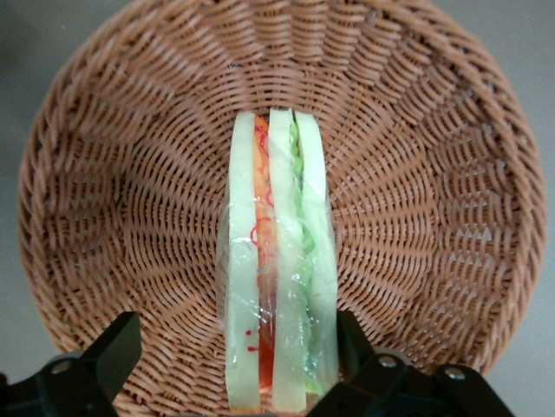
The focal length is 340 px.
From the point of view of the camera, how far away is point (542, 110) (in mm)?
227

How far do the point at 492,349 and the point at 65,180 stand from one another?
0.867ft

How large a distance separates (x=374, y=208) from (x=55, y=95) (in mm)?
193

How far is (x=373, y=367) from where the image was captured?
10.5 centimetres

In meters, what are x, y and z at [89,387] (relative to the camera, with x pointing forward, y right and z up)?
(0.093, -0.053, -0.049)

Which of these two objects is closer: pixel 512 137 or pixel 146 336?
pixel 512 137

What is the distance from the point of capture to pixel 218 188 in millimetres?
223

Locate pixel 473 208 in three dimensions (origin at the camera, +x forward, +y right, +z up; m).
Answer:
(0.202, 0.117, 0.003)

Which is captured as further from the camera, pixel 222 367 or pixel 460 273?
pixel 222 367

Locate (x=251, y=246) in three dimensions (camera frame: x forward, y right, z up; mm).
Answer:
(146, -12, -14)

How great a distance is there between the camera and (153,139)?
214mm

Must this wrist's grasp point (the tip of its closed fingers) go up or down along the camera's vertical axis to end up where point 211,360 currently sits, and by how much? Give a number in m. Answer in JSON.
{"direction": "down", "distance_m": 0.055}

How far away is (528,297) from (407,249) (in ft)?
0.23

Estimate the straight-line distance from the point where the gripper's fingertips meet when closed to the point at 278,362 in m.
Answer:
0.04

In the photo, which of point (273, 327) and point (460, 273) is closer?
point (273, 327)

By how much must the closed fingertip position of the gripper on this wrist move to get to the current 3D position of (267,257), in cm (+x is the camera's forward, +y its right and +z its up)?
(-2.0, 0.7, 3.3)

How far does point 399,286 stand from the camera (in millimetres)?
233

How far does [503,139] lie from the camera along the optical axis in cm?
17.1

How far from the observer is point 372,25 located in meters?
0.17

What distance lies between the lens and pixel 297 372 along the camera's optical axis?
0.13 m

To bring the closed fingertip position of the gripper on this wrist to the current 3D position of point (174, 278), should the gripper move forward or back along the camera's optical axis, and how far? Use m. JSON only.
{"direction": "forward", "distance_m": 0.073}

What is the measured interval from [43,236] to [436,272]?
24.6 centimetres

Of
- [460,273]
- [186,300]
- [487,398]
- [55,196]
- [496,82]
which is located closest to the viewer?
[487,398]

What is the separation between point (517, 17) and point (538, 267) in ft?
0.52

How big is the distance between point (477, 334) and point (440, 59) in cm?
15.8

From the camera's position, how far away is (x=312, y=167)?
0.574 feet

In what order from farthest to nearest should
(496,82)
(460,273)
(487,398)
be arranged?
(460,273), (496,82), (487,398)
